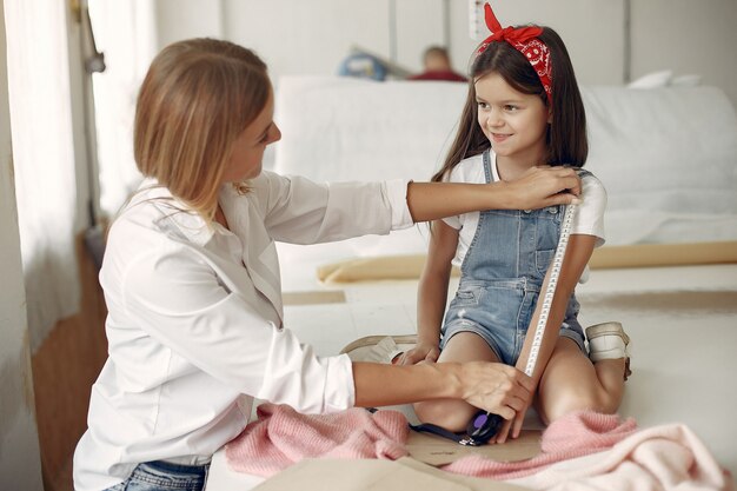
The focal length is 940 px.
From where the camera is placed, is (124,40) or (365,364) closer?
(365,364)

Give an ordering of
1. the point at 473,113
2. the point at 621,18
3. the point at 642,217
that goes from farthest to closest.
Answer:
the point at 621,18
the point at 642,217
the point at 473,113

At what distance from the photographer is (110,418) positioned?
1.36 m

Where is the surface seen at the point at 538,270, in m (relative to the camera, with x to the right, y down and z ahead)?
(0.31, 0.05, 1.72)

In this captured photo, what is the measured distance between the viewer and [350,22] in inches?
184

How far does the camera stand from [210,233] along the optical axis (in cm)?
130

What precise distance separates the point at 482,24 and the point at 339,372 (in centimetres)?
283

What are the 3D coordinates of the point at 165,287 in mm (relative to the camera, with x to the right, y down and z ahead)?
(-265, 55, 1225)

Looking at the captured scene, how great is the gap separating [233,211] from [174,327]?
0.26 meters

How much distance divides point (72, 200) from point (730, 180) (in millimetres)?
2241

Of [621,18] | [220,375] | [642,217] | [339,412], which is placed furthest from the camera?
[621,18]

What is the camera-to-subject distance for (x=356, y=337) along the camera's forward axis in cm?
200

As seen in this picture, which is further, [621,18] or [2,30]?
[621,18]

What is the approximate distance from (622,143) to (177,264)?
7.80 ft

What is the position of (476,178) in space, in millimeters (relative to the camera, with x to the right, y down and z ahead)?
(206, -128, 1796)

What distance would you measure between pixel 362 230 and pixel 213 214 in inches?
17.7

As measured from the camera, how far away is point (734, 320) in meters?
2.07

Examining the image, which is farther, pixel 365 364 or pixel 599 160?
pixel 599 160

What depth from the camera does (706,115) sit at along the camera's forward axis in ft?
11.1

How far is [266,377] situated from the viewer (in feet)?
4.07

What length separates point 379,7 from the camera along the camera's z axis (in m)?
4.66

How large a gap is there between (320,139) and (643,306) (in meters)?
1.44

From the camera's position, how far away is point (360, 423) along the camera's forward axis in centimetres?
143
